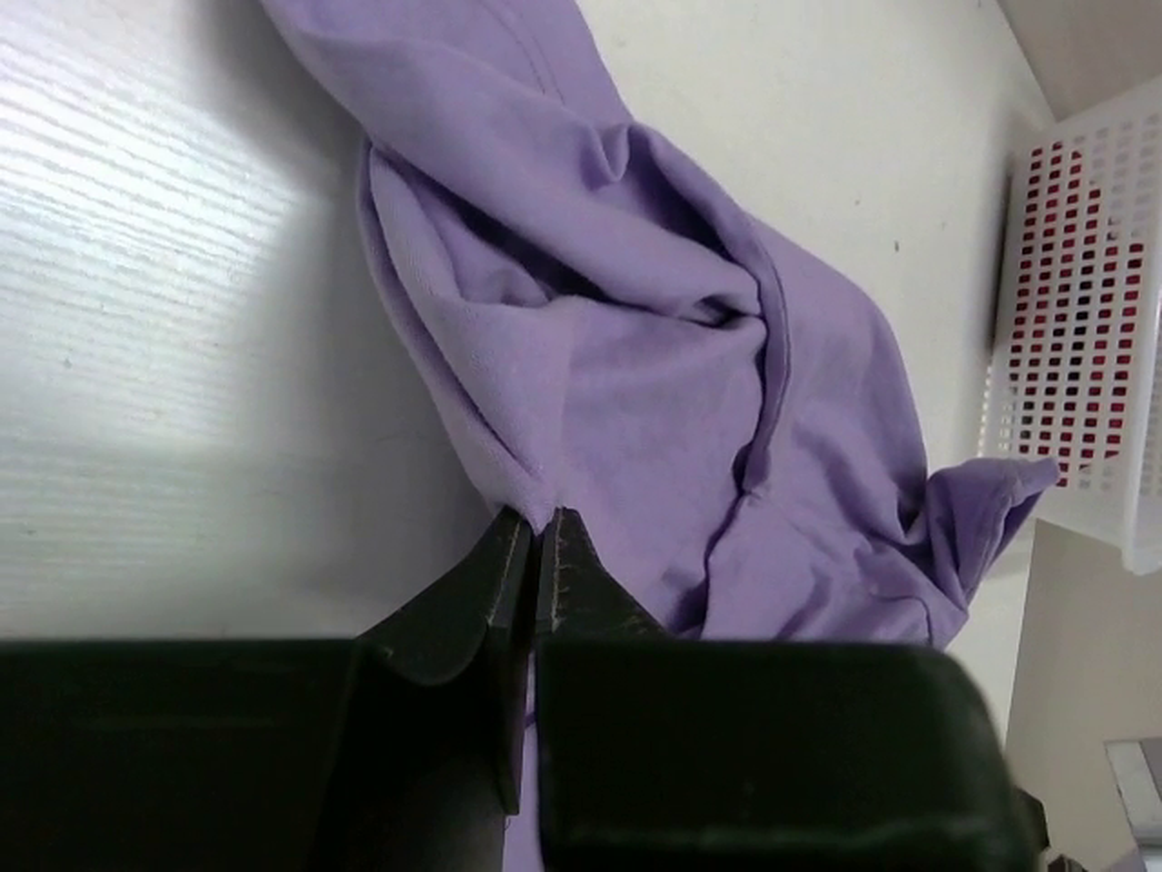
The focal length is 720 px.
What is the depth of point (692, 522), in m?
0.276
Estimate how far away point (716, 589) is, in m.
0.281
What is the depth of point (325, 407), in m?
0.189
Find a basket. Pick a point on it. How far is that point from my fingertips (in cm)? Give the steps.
Where the fingertips would meet: at (541, 523), depth ≈ 14.9 cm
Basket: at (1075, 376), depth ≈ 48.7 cm
Forward = object depth - fingertip depth = 48.7 - 14.9 = 33.8 cm
Right of the fingertips ≈ 35.7 cm
Down from the fingertips ≈ -6.2 cm
Straight-line distance = √(forward² + right² + down²) = √(33.8² + 35.7² + (-6.2)²) = 49.6 cm
